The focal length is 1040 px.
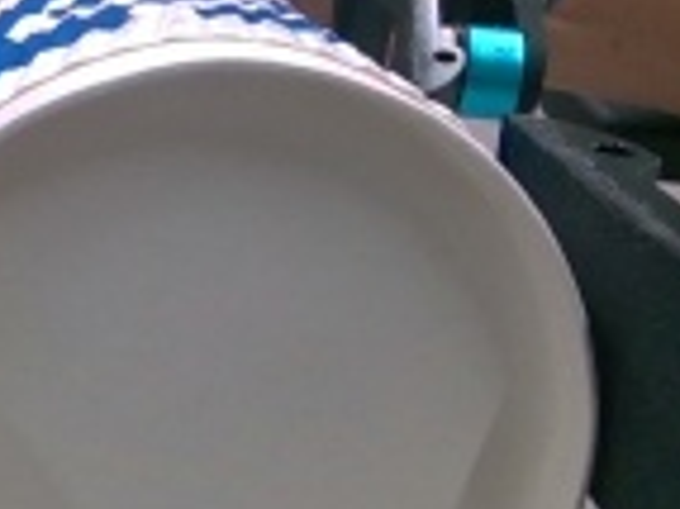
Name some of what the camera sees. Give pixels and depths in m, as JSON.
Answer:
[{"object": "cup", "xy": [216, 368], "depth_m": 0.083}]

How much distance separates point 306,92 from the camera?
0.076m

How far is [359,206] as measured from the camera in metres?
0.082

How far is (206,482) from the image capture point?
0.280 ft

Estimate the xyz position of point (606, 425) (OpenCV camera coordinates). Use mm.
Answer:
(22, 14, 97)

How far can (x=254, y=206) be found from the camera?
0.263 feet

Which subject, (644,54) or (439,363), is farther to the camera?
(644,54)

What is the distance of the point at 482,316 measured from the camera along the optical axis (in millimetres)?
88

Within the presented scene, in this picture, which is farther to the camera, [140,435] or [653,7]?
[653,7]

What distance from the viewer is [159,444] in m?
0.083

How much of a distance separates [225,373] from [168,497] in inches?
0.44

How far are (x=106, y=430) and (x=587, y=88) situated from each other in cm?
34.3

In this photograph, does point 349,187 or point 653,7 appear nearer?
point 349,187

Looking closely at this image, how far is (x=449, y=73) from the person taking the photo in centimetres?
17.0

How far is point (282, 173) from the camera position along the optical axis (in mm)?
80

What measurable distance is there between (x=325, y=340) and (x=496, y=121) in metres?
0.098

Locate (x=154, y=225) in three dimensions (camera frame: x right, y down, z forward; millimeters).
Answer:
(-14, -2, 79)
